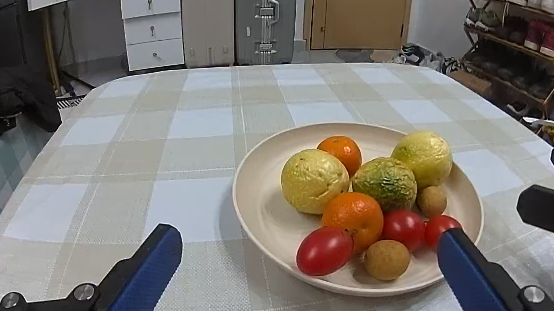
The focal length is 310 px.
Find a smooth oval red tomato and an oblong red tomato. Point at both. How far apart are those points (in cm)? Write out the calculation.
Smooth oval red tomato: at (326, 249), depth ≈ 15.8 cm
Oblong red tomato: at (404, 227), depth ≈ 18.8 cm
Difference across the image ≈ 5.3 cm
Depth difference = 18.8 - 15.8 = 3.0 cm
Total distance = √(difference across the image² + depth difference²) = √(5.3² + 3.0²) = 6.1 cm
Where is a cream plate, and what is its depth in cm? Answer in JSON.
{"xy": [273, 225], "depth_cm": 21.6}
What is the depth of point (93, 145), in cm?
28.4
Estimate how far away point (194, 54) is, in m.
1.883
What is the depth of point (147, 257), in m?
0.080
